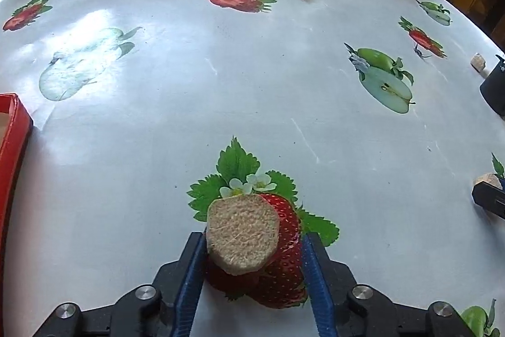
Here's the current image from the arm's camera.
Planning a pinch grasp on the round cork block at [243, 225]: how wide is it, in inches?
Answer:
About 1.2 in.
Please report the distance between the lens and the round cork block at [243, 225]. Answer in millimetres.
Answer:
About 111 mm.
